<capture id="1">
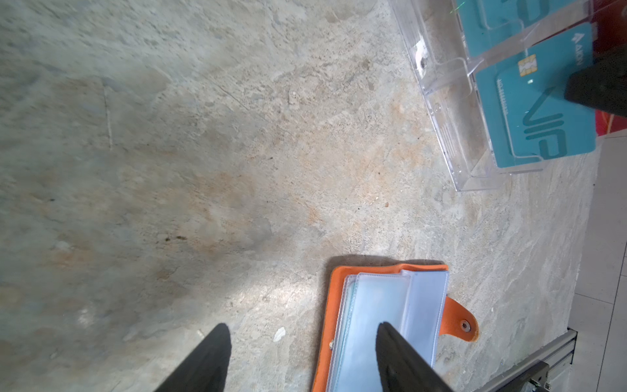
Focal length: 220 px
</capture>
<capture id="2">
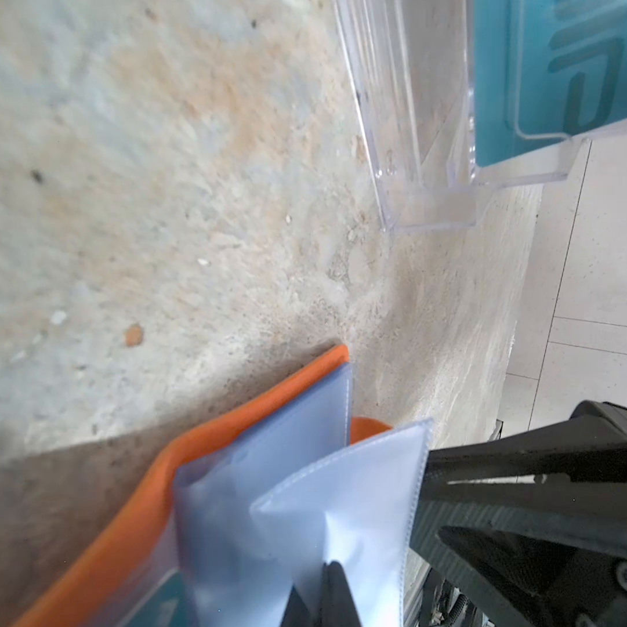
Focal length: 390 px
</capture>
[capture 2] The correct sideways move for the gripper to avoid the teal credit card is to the left.
